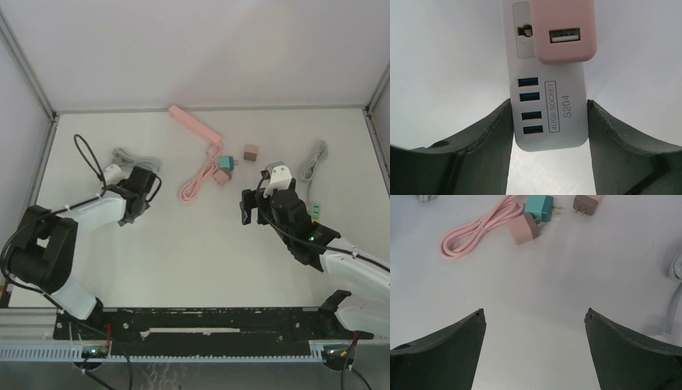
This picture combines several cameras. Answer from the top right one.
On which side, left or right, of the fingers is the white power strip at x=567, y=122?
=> right
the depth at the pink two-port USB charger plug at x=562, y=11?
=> approx. 0.097 m
